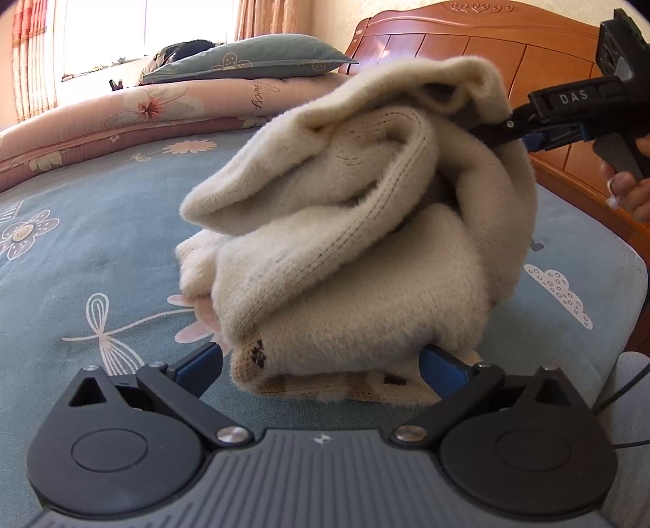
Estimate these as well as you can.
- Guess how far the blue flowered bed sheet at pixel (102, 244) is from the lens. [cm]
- 32.0 cm
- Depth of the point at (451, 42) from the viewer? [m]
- 0.869 m
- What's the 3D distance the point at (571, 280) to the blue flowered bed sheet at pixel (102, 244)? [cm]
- 66.5 cm
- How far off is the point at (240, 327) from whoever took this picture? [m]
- 0.145 m
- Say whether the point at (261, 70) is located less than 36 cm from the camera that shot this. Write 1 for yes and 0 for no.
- 0
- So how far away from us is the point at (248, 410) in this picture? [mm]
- 187 mm
